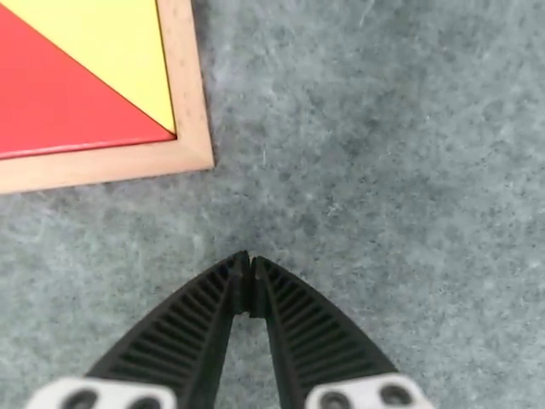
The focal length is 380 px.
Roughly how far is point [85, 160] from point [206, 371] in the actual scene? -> Around 0.072 metres.
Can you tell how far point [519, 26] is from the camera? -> It's about 0.142 metres away.
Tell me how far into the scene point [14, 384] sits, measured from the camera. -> 0.126 metres or so.
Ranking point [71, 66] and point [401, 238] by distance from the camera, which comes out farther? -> Farther: point [401, 238]
